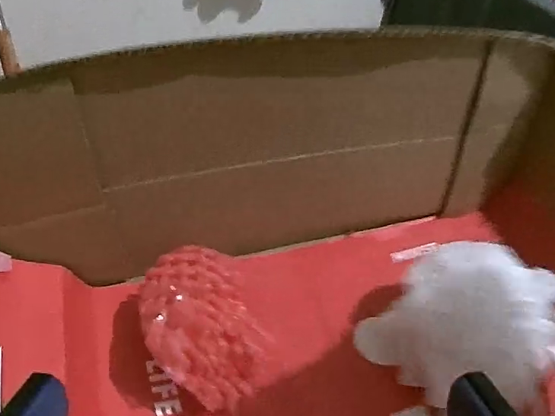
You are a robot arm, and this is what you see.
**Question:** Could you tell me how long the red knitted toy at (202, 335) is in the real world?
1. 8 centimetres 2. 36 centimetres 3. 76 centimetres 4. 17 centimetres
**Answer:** 1.

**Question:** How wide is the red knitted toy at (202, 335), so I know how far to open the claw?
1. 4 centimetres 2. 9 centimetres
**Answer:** 1.

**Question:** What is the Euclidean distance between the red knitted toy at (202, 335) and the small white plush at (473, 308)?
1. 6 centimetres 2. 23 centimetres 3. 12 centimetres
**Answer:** 3.

